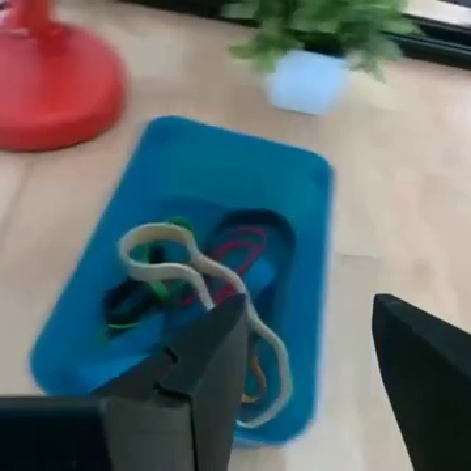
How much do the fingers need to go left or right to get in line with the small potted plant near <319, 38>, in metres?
right by 0.031
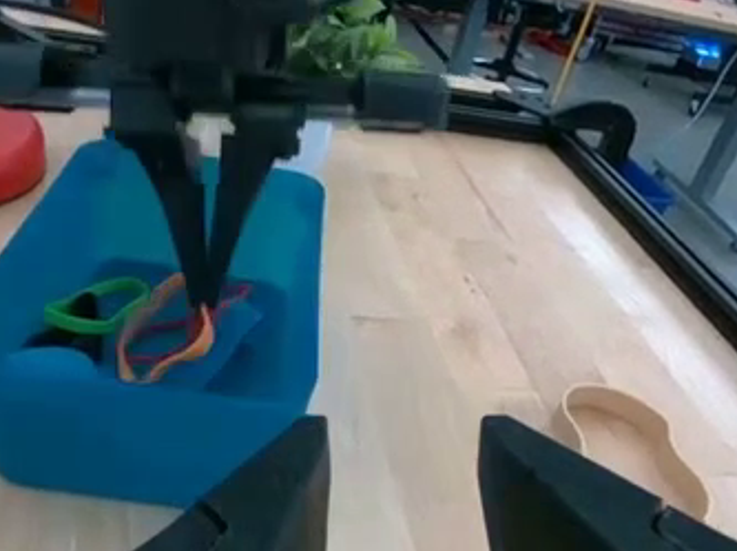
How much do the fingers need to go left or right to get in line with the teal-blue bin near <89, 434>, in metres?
left by 0.096
